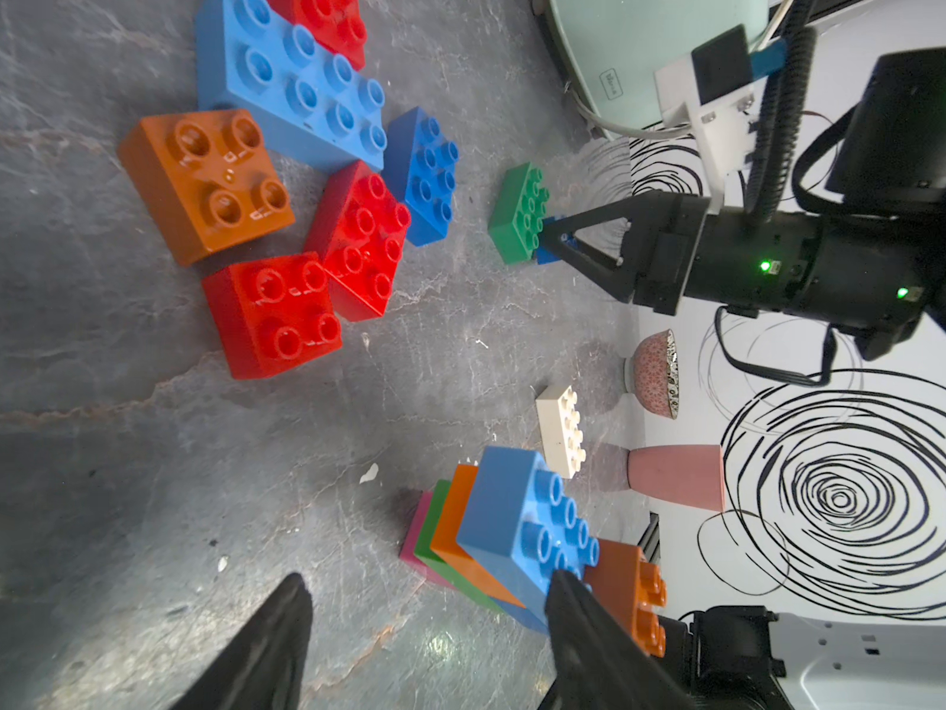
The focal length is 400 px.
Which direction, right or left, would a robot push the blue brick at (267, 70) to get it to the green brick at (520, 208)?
right
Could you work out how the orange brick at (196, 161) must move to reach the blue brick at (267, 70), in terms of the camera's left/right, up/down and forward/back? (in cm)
1.1 cm to the right, 3.4 cm up, 1.9 cm forward
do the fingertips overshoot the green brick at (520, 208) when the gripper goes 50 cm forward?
yes
